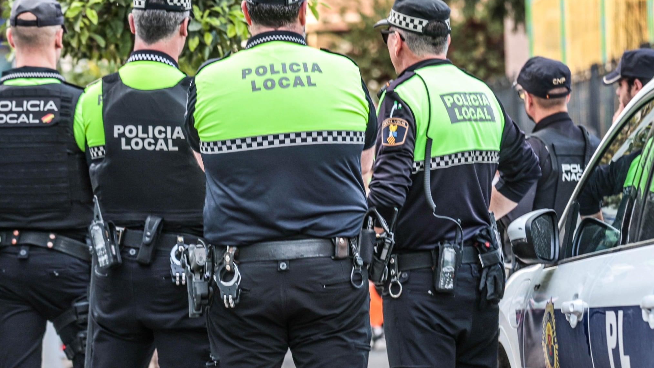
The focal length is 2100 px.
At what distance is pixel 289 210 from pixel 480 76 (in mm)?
49890

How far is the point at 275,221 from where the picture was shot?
6.49m

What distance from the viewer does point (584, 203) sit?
7.49 m

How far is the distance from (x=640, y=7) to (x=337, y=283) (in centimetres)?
2070

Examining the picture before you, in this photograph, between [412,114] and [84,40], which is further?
[84,40]

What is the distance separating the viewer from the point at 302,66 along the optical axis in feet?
22.0

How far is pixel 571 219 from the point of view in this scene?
7.60 meters

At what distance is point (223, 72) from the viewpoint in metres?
6.71

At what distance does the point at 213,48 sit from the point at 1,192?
128 inches

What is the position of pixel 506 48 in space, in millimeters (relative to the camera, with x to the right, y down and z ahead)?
(4806, -3628, 56062)

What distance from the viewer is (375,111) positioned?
704cm

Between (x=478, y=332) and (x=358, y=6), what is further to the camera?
(x=358, y=6)

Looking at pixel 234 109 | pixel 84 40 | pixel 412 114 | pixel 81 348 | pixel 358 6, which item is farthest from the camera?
pixel 358 6

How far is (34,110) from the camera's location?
362 inches

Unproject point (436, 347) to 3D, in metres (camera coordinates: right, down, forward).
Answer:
(0.41, 0.61, 7.83)

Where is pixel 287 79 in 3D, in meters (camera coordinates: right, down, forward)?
(-0.13, -0.33, 6.64)

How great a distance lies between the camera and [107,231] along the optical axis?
8.05 meters

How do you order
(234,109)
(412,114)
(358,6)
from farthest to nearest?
(358,6), (412,114), (234,109)

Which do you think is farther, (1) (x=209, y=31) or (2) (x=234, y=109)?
(1) (x=209, y=31)

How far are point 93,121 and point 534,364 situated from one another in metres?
2.04

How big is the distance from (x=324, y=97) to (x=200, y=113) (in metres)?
0.41

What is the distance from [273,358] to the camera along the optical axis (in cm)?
667

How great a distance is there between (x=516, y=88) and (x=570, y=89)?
481 mm
